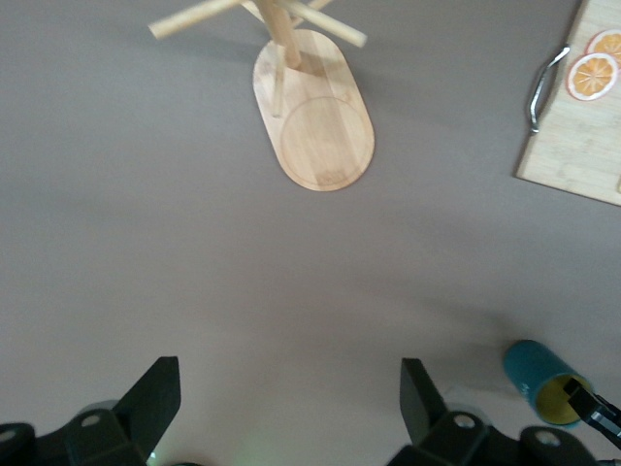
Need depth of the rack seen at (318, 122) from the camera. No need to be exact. 20 inches, roughly.
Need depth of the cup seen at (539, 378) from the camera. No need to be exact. 20 inches, roughly.
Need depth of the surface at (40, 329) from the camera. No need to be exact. 24 inches, roughly.
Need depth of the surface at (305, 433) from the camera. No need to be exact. 25 inches, roughly.
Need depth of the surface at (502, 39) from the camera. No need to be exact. 20 inches, roughly.
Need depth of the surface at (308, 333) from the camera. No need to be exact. 23 inches, roughly.
